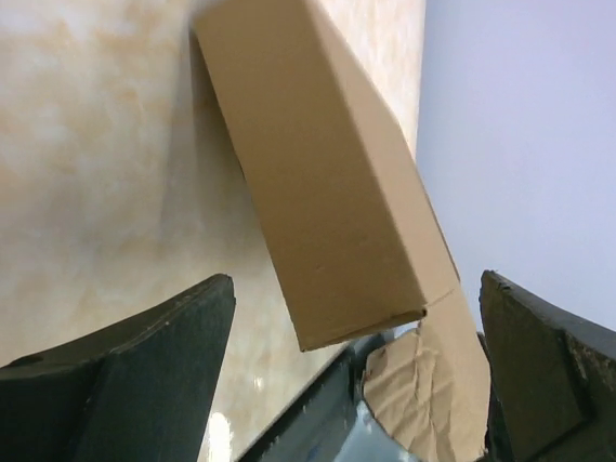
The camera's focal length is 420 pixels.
How far left or right should I steer the arm to line up with the box @ (325, 174)?
=> The lateral move that lines the hand up with the box @ (325, 174) is 14 mm to the left.
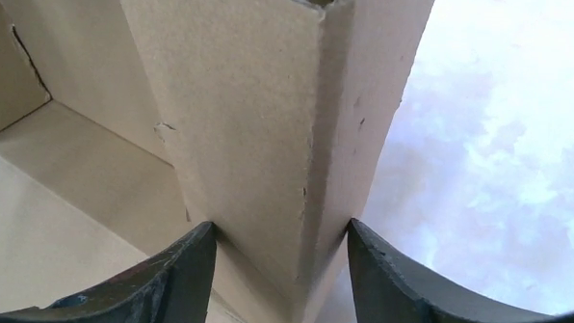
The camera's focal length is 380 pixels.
How far left or right should I steer the arm to line up with the box @ (253, 89)?
=> The lateral move that lines the hand up with the box @ (253, 89) is 4 mm to the left.
